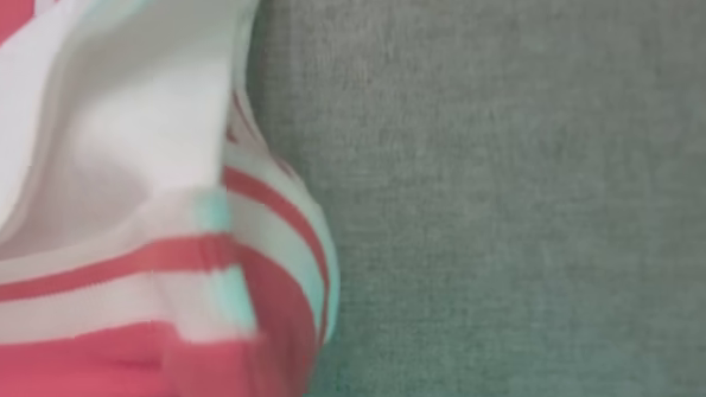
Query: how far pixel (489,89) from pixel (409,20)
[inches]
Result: About 1.1 in.
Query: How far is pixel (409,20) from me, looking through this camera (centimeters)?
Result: About 16.4 cm.
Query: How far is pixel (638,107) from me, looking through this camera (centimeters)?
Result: About 15.4 cm.
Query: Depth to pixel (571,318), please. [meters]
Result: About 0.141 m.
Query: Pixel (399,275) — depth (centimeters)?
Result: About 14.6 cm.
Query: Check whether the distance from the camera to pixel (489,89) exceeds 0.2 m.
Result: No.
